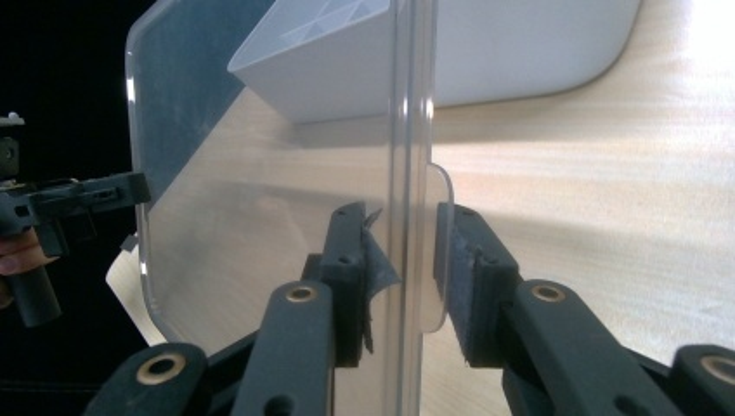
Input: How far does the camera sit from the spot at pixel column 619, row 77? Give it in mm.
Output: 184 millimeters
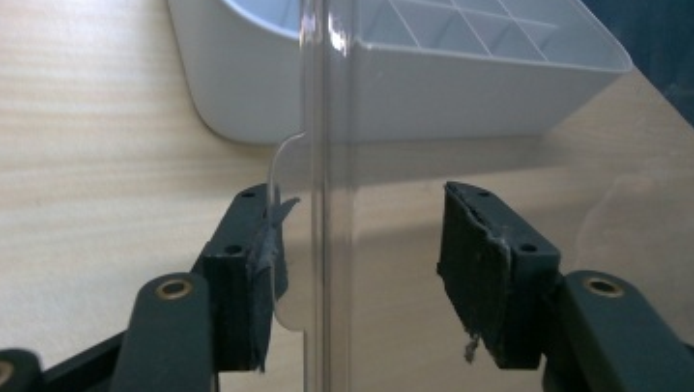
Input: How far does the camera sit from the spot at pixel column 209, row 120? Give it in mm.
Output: 209 millimeters
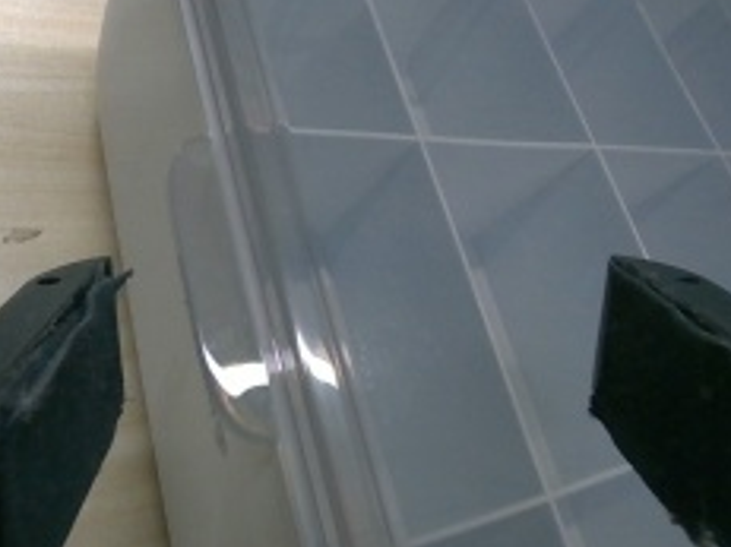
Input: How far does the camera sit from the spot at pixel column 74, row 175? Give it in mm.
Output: 173 millimeters
